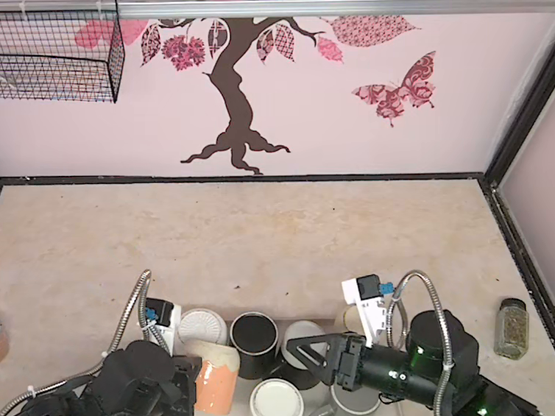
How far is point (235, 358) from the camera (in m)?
0.785
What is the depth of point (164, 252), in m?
1.107
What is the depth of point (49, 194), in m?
1.216
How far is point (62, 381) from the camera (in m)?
0.565
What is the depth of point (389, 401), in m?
0.672
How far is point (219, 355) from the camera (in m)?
0.765
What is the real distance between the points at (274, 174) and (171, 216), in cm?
26.9
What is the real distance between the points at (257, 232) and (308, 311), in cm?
21.7
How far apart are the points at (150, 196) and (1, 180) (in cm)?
36.9
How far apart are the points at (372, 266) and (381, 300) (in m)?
0.408
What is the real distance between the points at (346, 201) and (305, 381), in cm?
45.0
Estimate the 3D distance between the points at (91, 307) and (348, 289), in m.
0.530
